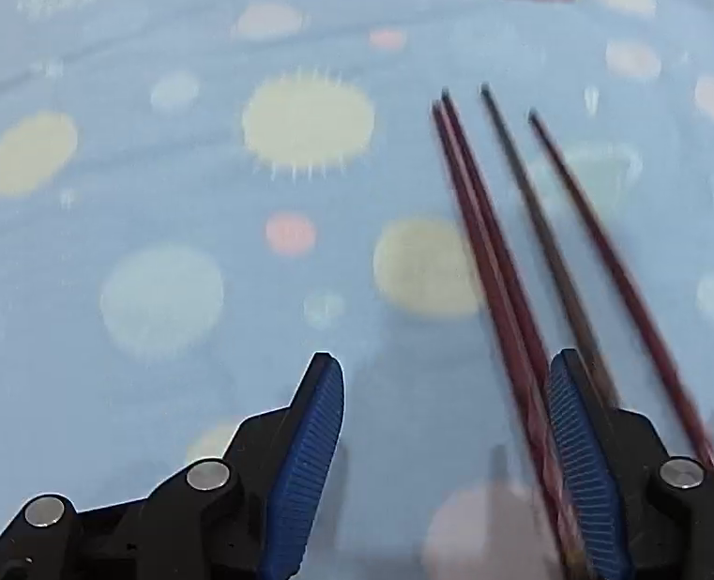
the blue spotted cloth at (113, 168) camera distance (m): 0.240
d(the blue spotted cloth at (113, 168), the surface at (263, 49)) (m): 0.104
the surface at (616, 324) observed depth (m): 0.207
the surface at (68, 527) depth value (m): 0.073
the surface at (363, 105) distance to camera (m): 0.264
